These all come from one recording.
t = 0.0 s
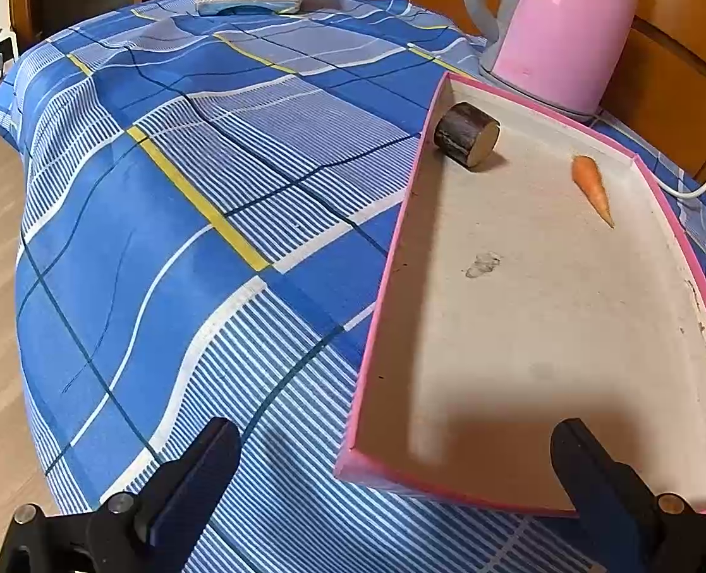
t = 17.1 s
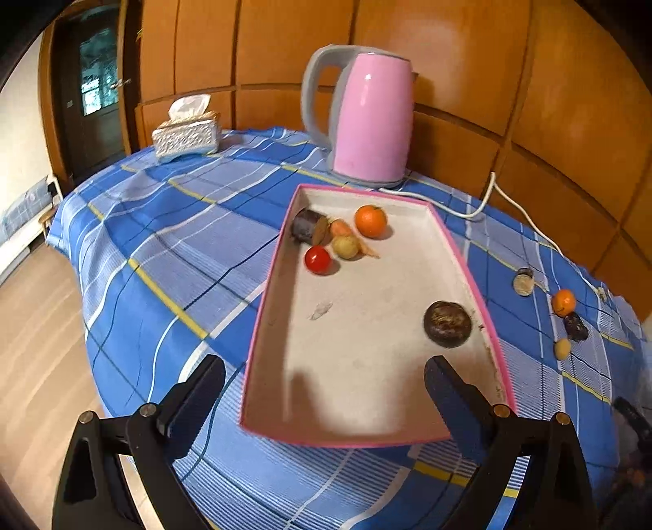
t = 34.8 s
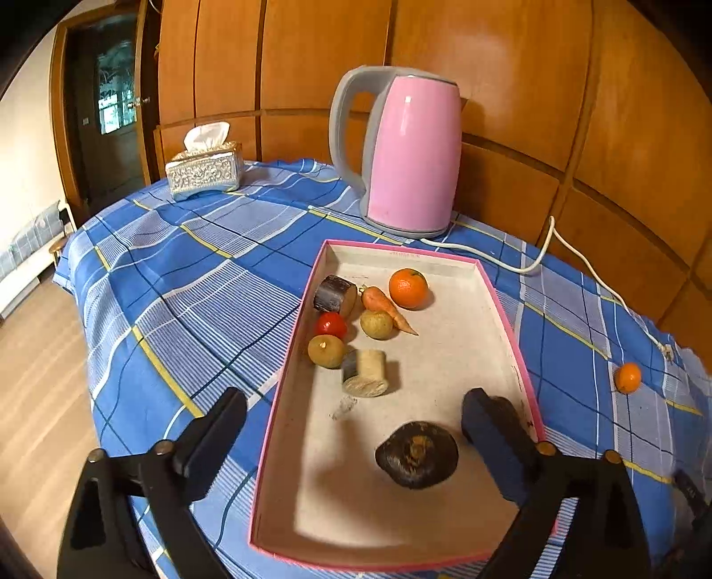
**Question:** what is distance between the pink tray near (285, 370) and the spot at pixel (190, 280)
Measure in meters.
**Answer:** 0.203 m

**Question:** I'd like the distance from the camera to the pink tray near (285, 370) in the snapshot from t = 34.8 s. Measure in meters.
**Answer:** 0.180 m

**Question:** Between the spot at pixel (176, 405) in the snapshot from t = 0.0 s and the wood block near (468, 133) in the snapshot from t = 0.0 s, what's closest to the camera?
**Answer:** the spot at pixel (176, 405) in the snapshot from t = 0.0 s

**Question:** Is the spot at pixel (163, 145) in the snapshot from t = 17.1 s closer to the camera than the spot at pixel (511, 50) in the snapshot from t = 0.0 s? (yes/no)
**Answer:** no

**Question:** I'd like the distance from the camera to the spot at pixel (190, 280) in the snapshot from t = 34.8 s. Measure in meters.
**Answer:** 0.289 m

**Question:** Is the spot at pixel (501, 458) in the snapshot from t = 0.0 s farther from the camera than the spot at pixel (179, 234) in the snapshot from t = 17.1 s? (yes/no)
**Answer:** no

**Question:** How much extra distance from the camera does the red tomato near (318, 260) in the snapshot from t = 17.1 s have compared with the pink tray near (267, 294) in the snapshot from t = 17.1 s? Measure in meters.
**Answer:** 0.042 m

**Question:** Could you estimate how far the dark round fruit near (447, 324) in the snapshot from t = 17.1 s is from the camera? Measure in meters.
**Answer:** 0.184 m

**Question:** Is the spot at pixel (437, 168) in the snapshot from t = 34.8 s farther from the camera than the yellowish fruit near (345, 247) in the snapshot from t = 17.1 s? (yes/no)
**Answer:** yes

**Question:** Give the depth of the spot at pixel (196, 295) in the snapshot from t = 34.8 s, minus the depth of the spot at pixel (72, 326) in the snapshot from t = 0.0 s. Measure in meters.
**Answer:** 0.090 m

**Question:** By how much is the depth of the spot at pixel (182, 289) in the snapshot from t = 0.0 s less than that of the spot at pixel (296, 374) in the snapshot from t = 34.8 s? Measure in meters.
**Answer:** 0.046 m

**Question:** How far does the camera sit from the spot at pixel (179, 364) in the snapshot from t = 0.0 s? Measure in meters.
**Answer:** 0.149 m

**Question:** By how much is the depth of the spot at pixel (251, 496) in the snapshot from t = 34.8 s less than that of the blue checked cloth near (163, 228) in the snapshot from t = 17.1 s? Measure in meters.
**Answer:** 0.136 m

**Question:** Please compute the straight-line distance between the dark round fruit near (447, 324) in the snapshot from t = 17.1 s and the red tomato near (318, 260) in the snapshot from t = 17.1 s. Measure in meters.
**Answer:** 0.127 m

